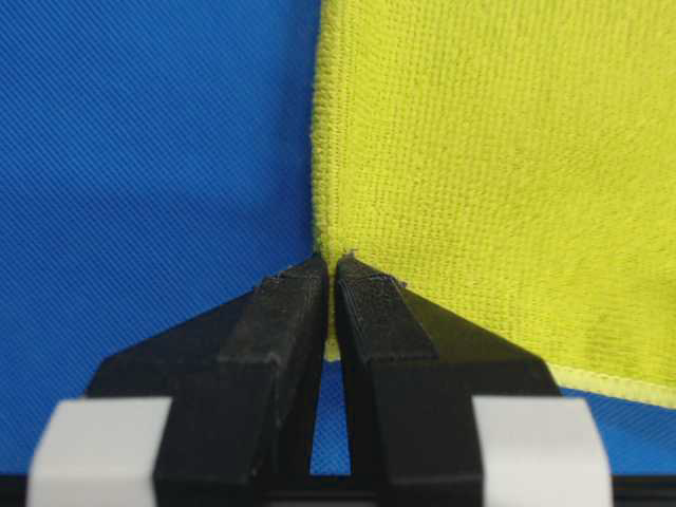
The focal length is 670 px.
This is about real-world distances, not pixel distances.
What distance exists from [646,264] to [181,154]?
115 mm

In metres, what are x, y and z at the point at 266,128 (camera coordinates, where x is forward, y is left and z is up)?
(0.152, 0.013, 0.027)

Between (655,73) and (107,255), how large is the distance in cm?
13.9

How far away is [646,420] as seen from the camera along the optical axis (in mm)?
163

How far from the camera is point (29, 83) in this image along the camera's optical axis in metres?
0.15

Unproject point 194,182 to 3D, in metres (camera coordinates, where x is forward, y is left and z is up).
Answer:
(0.152, 0.030, 0.015)

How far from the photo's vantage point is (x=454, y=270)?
0.16 meters

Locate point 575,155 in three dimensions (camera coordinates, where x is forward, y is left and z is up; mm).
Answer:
(164, -61, 23)

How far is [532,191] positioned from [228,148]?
7.4 cm

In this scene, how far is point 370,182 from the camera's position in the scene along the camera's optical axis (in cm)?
16.4

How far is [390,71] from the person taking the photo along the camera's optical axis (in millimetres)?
165

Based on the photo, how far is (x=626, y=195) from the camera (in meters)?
0.16

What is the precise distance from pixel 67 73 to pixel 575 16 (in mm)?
123

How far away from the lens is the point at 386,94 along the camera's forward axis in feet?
0.54

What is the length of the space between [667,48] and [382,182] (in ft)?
0.26

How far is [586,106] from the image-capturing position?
0.542ft

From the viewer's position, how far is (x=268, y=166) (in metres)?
0.15
